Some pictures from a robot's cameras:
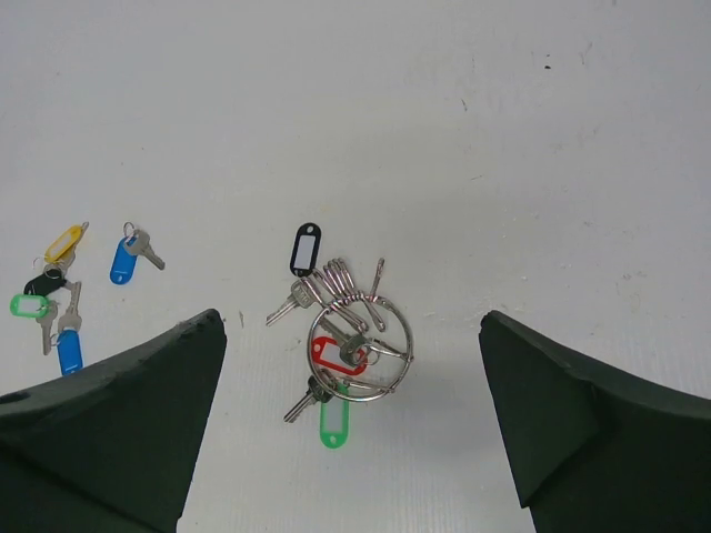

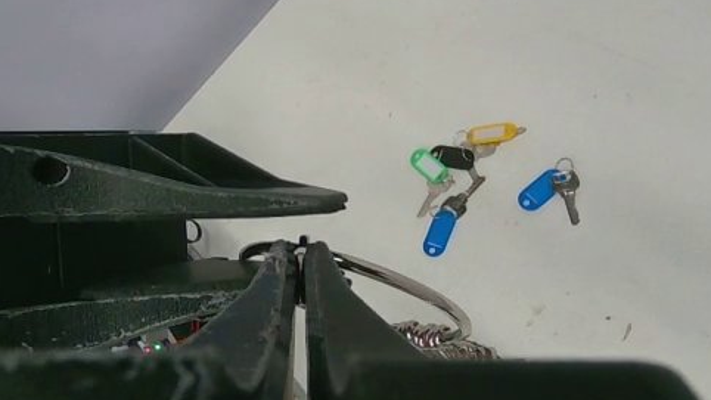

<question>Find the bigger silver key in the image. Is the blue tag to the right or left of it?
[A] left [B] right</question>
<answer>[A]</answer>
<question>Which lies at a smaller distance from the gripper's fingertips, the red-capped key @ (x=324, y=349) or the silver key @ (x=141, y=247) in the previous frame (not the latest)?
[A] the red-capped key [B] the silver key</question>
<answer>[A]</answer>
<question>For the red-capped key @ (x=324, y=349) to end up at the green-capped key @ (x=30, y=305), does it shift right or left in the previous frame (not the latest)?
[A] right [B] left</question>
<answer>[B]</answer>
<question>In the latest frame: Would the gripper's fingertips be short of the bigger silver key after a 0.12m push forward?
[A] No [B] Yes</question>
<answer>[B]</answer>
